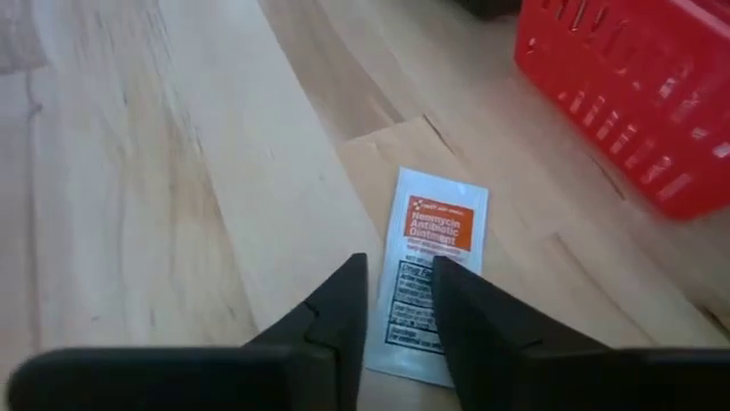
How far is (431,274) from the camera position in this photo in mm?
103

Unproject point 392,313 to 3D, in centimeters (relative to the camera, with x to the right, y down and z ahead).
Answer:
(0.7, 2.6, 8.9)

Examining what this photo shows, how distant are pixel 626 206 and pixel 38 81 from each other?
18.2cm

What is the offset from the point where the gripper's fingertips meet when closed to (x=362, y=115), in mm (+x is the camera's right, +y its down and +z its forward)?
(-12, -47, 6)

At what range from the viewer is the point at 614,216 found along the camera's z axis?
0.337 feet

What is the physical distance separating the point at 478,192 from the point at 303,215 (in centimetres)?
4.9

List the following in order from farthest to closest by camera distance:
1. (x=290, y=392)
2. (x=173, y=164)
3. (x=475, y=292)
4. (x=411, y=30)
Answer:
(x=411, y=30), (x=173, y=164), (x=475, y=292), (x=290, y=392)

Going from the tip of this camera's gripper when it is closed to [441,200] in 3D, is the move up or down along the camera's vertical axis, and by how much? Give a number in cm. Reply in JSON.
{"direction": "up", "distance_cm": 2.0}

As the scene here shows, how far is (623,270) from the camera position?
9.5cm

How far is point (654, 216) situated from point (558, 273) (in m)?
0.04

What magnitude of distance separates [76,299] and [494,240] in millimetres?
102

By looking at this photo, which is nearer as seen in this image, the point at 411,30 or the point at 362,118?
the point at 362,118

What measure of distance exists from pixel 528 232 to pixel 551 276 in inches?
0.50

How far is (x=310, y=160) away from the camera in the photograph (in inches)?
4.18

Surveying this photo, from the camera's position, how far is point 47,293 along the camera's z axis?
0.08m

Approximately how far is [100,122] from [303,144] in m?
0.06

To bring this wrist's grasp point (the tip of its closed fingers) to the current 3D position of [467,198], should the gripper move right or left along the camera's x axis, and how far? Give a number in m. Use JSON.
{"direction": "right", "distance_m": 0.018}

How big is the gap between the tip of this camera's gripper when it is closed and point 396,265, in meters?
0.02

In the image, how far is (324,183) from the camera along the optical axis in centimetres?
10.3

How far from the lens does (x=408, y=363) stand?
0.08 m

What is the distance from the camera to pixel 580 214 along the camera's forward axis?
0.10 meters

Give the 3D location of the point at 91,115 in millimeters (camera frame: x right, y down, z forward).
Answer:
(-81, -27, 109)

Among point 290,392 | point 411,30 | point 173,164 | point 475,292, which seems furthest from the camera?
point 411,30

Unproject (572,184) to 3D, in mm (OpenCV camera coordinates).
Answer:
(60, -6, 107)

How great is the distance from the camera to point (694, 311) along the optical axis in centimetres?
9.1

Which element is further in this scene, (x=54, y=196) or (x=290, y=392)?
(x=54, y=196)

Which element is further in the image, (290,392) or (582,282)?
(582,282)
